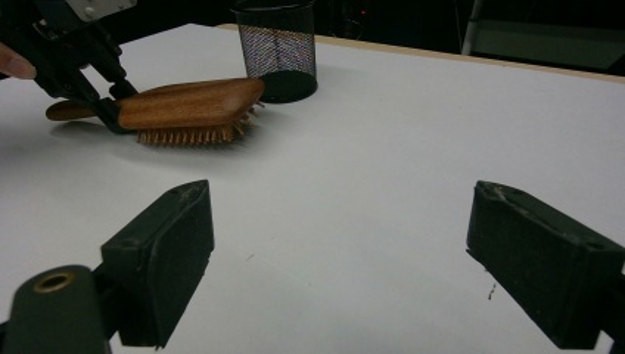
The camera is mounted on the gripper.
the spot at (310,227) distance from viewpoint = 214 millimetres
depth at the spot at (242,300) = 176 millimetres
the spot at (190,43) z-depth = 566 millimetres
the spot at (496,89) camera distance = 358 millimetres
